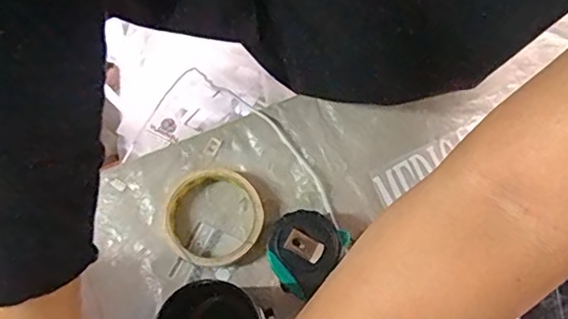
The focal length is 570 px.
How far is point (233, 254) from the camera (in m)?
0.517
